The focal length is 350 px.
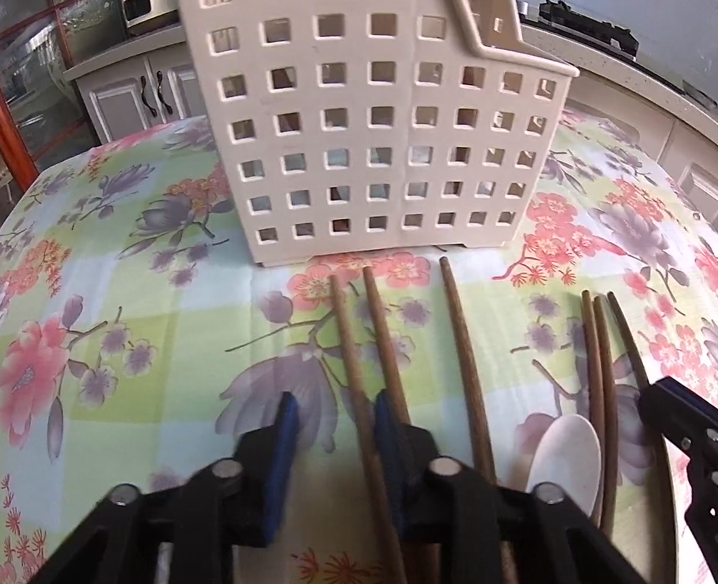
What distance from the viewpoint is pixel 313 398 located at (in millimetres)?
132

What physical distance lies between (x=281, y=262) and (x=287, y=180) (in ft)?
0.167

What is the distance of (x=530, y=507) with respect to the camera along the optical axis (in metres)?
0.062

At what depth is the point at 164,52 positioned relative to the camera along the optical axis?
0.580m

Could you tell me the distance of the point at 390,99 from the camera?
4.42 inches

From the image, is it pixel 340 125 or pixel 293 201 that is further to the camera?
pixel 293 201

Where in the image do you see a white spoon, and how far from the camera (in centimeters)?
[568, 461], 9.7 centimeters

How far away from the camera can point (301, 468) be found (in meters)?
0.114

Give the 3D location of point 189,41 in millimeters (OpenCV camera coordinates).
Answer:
(-52, -82, 81)

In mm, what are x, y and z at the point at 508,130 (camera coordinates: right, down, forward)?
(63, -68, 126)

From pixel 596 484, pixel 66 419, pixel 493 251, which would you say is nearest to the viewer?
pixel 596 484

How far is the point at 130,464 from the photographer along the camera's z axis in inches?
4.29

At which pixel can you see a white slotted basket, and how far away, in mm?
[371,113], 117 mm

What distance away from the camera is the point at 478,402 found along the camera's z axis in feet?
0.416

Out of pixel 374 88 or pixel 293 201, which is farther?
pixel 293 201

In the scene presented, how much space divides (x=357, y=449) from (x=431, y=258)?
4.07 inches

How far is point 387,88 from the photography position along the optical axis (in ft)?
0.357

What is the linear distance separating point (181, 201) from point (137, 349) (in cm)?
11.8

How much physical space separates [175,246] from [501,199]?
0.181 metres
